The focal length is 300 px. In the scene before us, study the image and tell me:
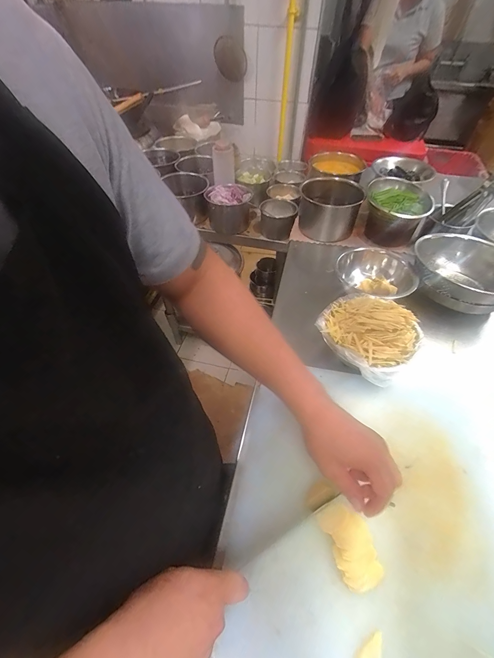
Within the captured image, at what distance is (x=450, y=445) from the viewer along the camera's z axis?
1.424ft

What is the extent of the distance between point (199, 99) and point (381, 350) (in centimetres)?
188.8

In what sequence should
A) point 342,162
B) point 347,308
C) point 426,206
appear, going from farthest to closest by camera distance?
1. point 342,162
2. point 426,206
3. point 347,308

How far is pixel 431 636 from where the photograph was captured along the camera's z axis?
316 millimetres

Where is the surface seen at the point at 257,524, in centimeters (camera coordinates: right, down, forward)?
(1.3, 24.7, 37.5)

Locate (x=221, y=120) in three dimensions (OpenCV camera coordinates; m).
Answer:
(-0.147, -1.201, 1.700)

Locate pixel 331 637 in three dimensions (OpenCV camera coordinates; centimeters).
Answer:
(9.0, 32.8, 31.4)

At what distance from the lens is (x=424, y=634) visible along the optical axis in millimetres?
317

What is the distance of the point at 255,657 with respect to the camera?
11.94 inches

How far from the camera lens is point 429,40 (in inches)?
60.59

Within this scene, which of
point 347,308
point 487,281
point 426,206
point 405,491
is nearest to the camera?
point 405,491

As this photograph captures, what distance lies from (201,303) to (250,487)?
253 millimetres

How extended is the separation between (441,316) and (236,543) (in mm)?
627

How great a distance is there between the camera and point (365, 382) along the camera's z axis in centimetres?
50.2

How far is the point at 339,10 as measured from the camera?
1982 millimetres

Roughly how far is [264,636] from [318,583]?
0.08 meters

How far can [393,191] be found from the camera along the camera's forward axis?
800 millimetres

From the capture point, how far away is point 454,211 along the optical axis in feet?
2.53

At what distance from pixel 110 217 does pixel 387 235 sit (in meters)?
0.76

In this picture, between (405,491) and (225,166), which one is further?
(225,166)

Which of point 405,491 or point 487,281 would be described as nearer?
point 405,491

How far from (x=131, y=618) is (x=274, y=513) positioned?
19.6cm

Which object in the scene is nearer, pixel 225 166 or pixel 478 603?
pixel 478 603
